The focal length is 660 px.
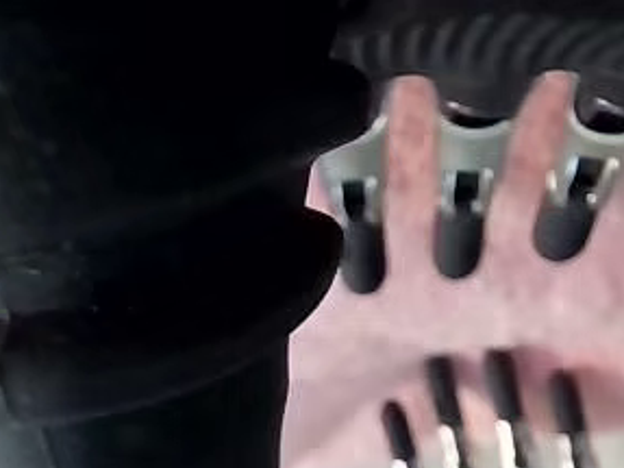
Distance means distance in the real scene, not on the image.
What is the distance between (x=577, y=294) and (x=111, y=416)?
238 millimetres

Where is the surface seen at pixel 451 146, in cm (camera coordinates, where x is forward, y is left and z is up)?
(15.8, -3.3, 2.0)

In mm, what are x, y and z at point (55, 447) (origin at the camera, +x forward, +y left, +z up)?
(69, 26, -22)

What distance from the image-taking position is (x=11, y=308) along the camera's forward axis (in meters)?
0.06

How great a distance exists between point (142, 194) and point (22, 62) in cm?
1.1

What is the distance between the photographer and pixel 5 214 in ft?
0.17

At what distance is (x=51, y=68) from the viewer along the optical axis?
0.160ft

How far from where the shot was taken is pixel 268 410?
8.2 centimetres

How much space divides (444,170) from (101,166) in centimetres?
12.6

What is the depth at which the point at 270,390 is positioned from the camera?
0.263ft

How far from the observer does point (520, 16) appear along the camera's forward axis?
0.297 feet

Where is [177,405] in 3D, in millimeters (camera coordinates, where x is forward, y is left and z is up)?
(70, 14, -18)

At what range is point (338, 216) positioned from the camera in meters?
0.17

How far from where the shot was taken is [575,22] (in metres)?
0.09

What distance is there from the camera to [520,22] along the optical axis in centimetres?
9.1

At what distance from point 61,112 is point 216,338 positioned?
23 millimetres

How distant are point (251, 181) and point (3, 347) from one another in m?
0.03
